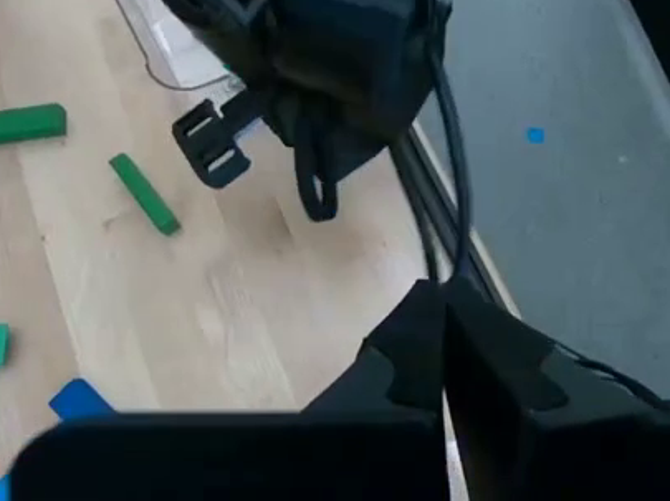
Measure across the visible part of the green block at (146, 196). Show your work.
Physical size ≈ 8.1 cm
Edge pixels: (116, 155), (173, 232)
Size in pixels = √((173 - 116)² + (232 - 155)²) = 96 px
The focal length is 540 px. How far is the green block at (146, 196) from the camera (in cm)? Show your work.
Depth = focal length · physical size / size in pixels = 540 · 8.1 / 96 = 45.6 cm
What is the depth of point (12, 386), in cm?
40.0
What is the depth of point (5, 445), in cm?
38.7
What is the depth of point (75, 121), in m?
0.47
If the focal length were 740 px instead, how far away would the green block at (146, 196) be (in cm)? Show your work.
Depth = focal length · physical size / size in pixels = 740 · 8.1 / 96 = 62.4 cm
